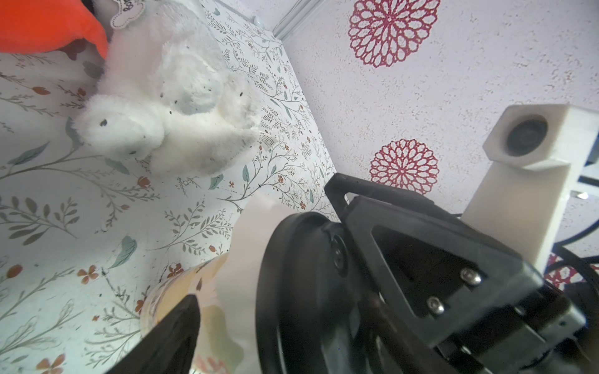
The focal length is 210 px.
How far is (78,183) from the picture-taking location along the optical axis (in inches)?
7.06

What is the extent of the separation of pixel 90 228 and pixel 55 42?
0.14 m

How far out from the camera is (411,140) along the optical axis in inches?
22.66

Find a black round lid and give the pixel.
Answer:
[292, 291]

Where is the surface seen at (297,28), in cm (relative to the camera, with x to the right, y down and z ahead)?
(3.9, -46.8, 66.5)

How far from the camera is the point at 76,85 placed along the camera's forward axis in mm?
199

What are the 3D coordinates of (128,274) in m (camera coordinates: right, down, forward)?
(-0.138, 0.073, 0.185)

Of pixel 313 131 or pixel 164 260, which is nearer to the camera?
pixel 164 260

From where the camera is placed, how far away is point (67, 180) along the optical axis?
0.572ft

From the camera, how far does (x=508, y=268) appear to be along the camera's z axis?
0.08 metres

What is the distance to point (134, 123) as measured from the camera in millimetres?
161

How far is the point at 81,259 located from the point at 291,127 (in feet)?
1.36

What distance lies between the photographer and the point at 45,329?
0.466ft

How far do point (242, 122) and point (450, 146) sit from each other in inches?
22.57

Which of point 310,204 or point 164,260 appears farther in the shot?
point 310,204

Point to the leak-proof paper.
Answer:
(250,236)

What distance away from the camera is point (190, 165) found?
0.704 ft

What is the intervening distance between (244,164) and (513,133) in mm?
290

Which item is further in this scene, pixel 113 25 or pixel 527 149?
pixel 113 25
